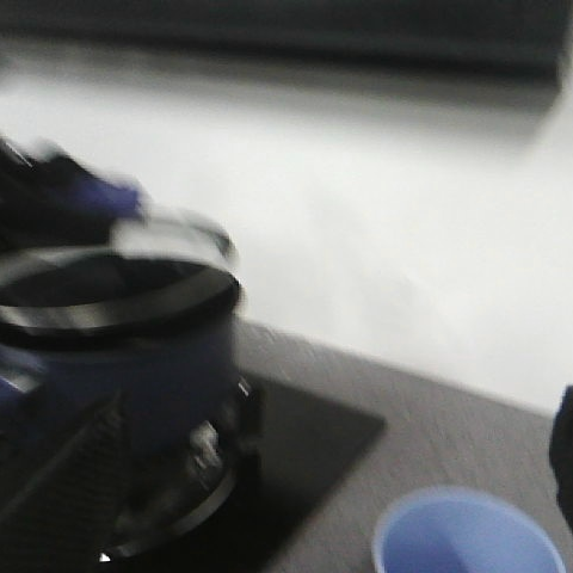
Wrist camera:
tool-frame move to the pale blue cup (cm; count right and down and forward as positive) = [+6.3, +16.0, +13.4]
fingertips → the pot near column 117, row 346 (cm) = 25.1
